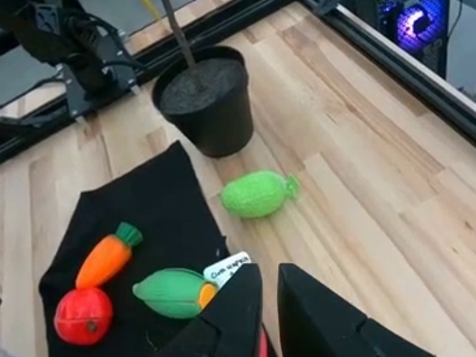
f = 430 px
3D dist the carrot located at (x=111, y=254) to the lime-green fruit located at (x=255, y=193)	6.9 in.
object width the red fruit located at (x=85, y=306)	2.2 in.
distance camera to the plant pot located at (x=212, y=119)	19.1 in.
spatial distance the plant pot located at (x=212, y=119) to the red fruit located at (x=85, y=306)	9.6 in.
